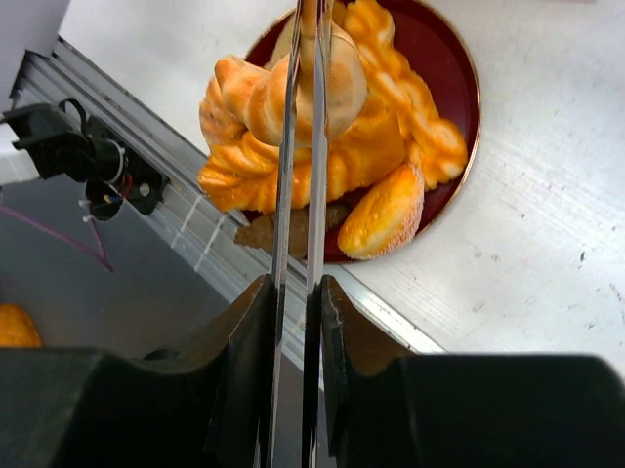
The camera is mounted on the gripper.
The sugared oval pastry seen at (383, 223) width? Roughly 62 millimeters
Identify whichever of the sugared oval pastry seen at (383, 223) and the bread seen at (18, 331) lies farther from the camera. The bread
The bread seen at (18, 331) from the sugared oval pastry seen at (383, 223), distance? Roughly 687 millimeters
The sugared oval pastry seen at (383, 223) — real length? Roughly 105 millimeters
